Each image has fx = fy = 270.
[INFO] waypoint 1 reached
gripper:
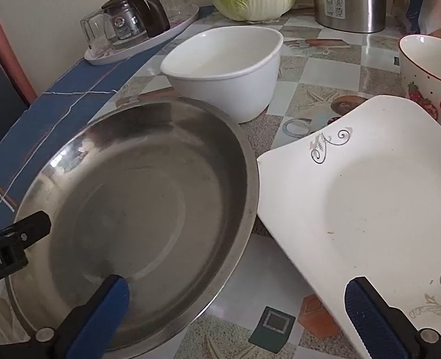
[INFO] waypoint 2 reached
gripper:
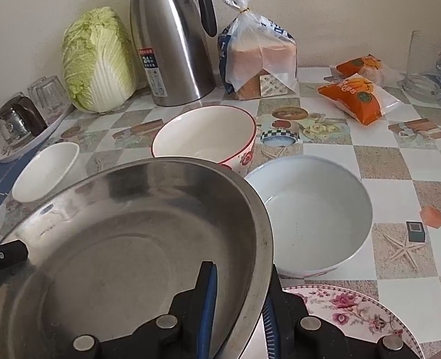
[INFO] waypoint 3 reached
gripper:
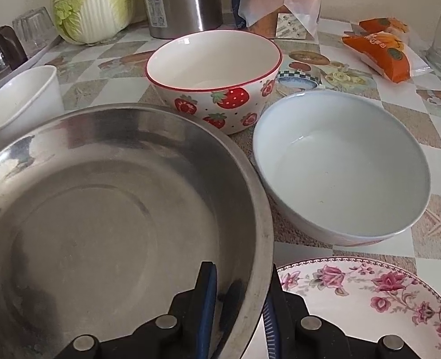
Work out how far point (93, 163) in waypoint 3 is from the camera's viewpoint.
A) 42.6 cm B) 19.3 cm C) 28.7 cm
B)
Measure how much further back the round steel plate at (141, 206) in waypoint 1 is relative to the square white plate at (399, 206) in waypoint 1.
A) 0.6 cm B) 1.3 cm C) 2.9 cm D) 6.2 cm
D)
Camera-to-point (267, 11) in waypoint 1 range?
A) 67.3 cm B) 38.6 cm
B)
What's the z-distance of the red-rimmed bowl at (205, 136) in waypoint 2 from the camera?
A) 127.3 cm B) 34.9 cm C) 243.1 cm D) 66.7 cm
B)
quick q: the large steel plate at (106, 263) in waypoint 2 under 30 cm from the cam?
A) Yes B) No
A)
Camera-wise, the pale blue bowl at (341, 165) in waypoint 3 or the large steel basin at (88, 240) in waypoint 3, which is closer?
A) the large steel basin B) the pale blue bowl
A)
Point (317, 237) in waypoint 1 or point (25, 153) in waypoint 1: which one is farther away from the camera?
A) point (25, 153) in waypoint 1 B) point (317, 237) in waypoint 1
A)
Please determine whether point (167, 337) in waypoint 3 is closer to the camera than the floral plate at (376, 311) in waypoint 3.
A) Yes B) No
A)
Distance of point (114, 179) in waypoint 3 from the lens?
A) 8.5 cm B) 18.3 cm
B)
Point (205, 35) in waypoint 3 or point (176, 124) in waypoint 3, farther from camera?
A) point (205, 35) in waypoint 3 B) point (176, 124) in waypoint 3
A)
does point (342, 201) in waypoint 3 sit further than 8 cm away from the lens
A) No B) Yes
B)
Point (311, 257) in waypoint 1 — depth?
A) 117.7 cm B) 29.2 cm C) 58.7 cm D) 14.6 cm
D)
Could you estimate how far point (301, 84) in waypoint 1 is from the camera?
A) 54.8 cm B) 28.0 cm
B)
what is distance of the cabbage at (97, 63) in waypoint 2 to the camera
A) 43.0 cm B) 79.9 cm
A)
